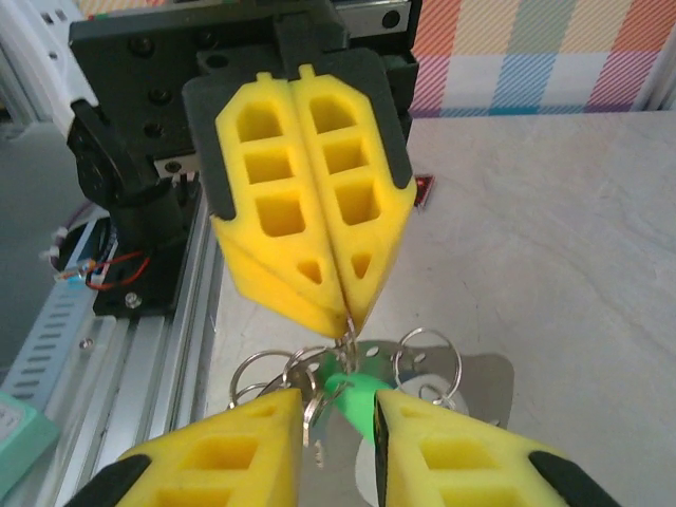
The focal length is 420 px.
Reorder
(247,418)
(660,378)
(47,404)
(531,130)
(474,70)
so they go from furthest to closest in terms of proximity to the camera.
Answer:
(474,70) → (531,130) → (660,378) → (47,404) → (247,418)

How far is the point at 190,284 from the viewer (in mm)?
382

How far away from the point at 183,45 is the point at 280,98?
36 mm

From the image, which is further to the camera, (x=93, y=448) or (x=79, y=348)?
(x=79, y=348)

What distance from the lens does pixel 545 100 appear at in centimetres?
71.0

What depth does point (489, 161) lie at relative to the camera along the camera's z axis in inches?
21.78

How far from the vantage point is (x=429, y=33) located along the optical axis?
61.1cm

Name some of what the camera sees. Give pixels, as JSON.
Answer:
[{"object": "silvery key blade", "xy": [316, 430]}, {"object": "mint green key", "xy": [354, 396]}]

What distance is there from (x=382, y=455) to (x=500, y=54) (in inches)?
28.02

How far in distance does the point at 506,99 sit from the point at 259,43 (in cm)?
69.3

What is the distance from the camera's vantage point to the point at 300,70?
10.5cm

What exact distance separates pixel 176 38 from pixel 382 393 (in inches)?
4.14

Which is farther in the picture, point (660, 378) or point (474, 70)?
point (474, 70)

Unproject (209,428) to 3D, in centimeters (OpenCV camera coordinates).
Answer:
(-2.2, 3.0, 7.2)

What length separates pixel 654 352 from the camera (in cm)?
33.8

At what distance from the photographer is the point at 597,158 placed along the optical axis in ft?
1.838

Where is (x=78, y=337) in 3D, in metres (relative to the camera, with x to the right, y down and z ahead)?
(-0.211, 0.068, 0.341)

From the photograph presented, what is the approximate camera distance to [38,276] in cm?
39.1
